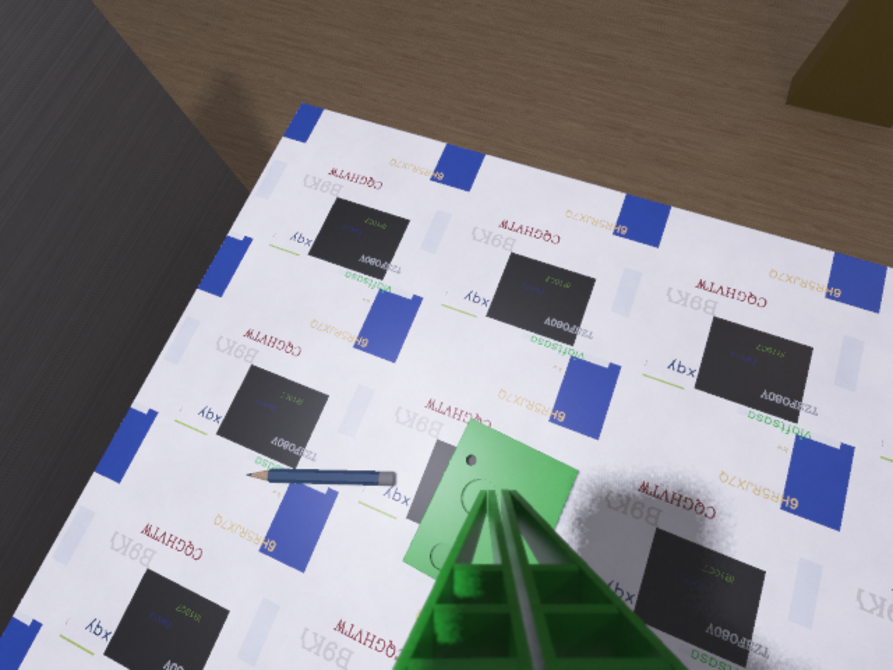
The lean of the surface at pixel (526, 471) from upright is 90 degrees.
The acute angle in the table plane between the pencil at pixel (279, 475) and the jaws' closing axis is 2 degrees.
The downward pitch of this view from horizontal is 72 degrees.
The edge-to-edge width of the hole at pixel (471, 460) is 0.8 cm.
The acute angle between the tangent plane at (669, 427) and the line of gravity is 90 degrees.
